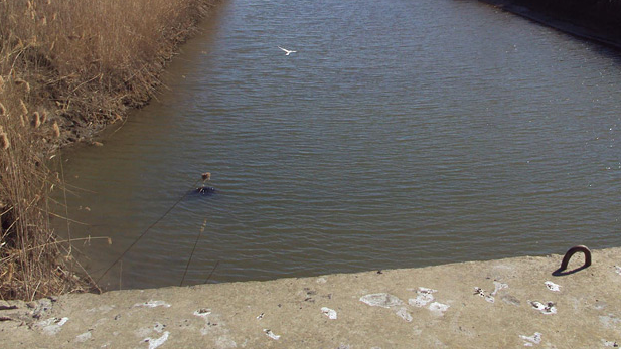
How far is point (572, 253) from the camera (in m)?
4.12
